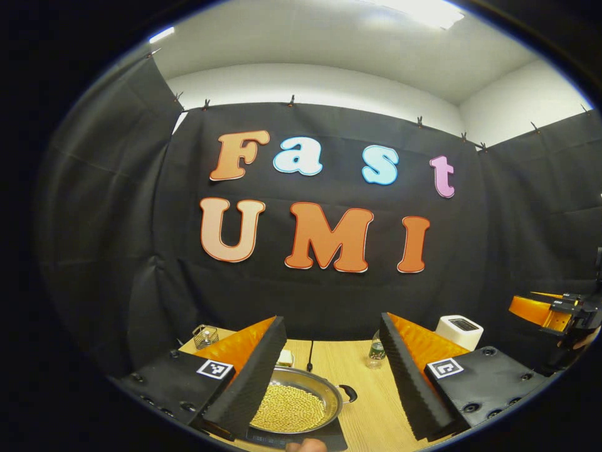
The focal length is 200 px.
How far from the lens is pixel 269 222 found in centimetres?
86.1

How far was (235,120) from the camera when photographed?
90.5 centimetres

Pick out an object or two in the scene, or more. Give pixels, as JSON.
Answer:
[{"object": "flat black induction cooktop", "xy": [330, 435]}]

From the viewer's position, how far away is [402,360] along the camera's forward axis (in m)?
0.07

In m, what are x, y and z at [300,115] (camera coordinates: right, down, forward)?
(-0.026, -0.661, 0.913)

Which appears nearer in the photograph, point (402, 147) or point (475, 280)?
point (475, 280)

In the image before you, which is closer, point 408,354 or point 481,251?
point 408,354

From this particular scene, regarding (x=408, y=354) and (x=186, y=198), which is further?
(x=186, y=198)

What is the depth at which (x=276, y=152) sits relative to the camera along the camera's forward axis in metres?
0.89

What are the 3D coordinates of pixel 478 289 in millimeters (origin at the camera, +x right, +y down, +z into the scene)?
(791, 334, 602)

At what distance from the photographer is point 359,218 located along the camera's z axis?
0.84 m

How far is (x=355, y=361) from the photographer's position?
0.58 m

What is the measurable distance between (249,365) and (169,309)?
3.500ft

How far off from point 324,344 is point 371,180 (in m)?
0.87

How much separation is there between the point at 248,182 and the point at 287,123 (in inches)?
16.10

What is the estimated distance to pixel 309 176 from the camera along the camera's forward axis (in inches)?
34.57

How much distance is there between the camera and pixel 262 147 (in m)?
0.89

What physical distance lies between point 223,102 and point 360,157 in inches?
39.28
